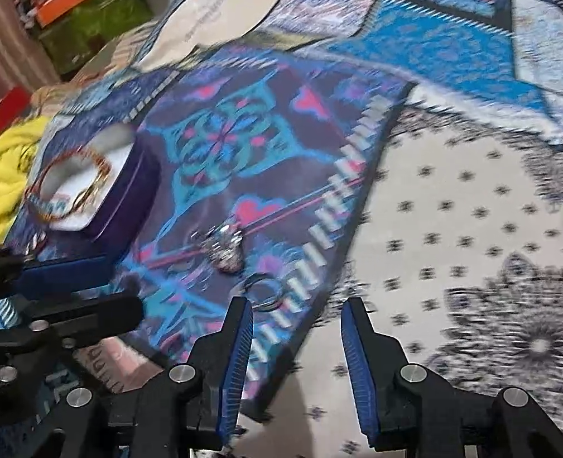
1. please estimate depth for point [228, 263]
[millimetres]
Approximately 187 millimetres
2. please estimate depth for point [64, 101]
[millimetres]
Approximately 770 millimetres
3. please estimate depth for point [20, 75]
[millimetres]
Approximately 1306 millimetres
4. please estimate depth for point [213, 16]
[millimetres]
Approximately 510 millimetres
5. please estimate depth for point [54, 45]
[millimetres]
Approximately 1281 millimetres
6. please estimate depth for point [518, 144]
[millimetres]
Approximately 172 millimetres
